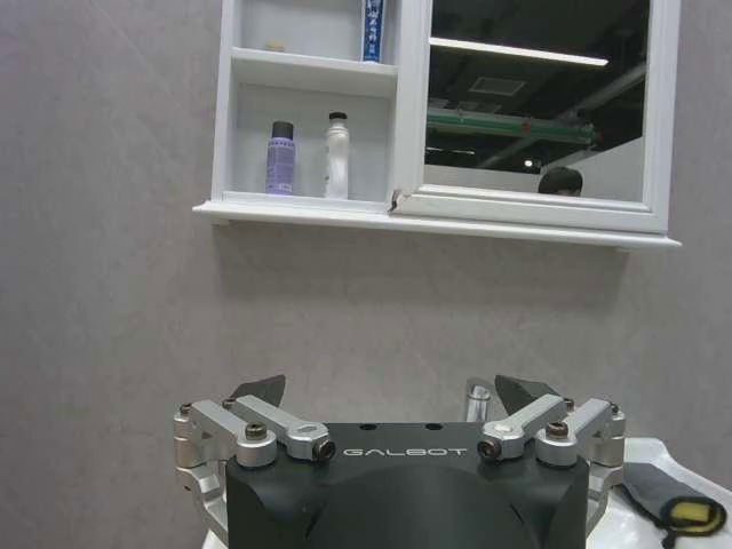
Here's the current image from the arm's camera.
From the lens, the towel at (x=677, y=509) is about 26.8in away.
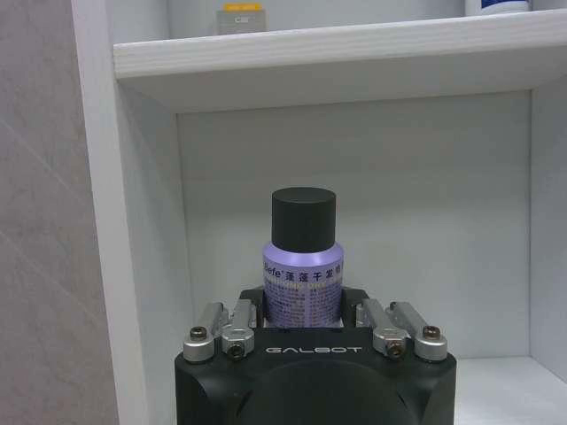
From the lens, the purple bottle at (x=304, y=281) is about 7.0in away.
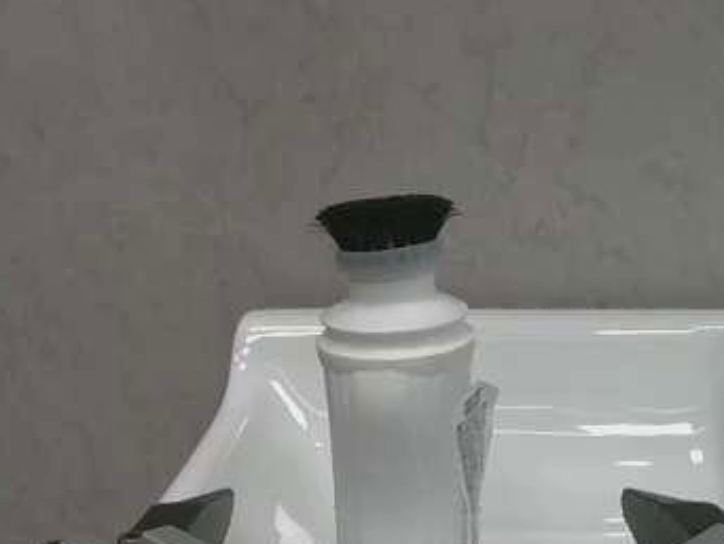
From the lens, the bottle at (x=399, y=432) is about 7.6in away.
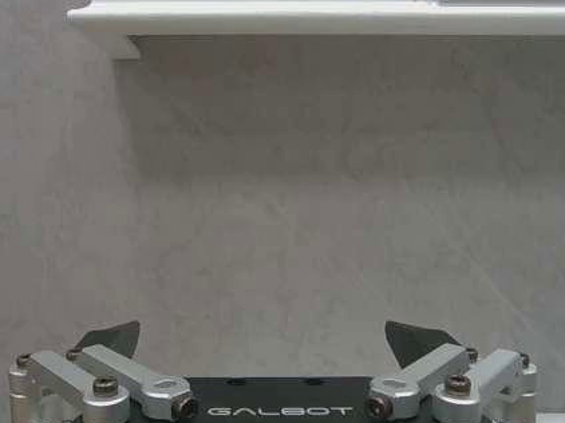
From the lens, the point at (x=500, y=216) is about 22.0in away.
